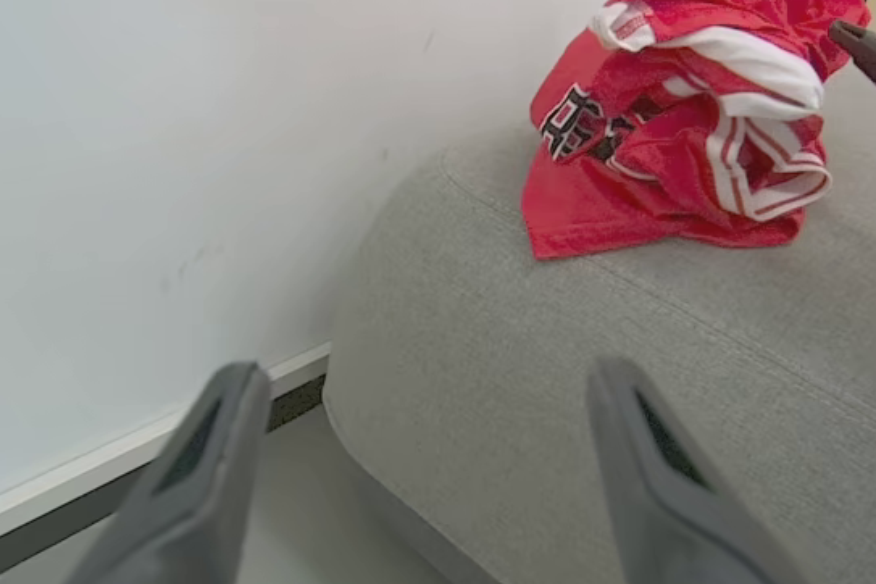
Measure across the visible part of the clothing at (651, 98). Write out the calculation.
Physical size ≈ 15.2 cm
Opposite edges: (530, 105), (824, 90)
Size in pixels = √((824 - 530)² + (105 - 90)²) = 294 px
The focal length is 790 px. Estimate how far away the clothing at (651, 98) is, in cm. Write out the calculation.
Distance from the camera = focal length × physical size / size in pixels = 790 × 15.2 / 294 = 40.8 cm
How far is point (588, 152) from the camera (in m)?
0.433
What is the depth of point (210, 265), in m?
0.581
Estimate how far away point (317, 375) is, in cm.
74.4
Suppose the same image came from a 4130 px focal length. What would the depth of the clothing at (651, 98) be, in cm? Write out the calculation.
Distance from the camera = focal length × physical size / size in pixels = 4130 × 15.2 / 294 = 213.5 cm
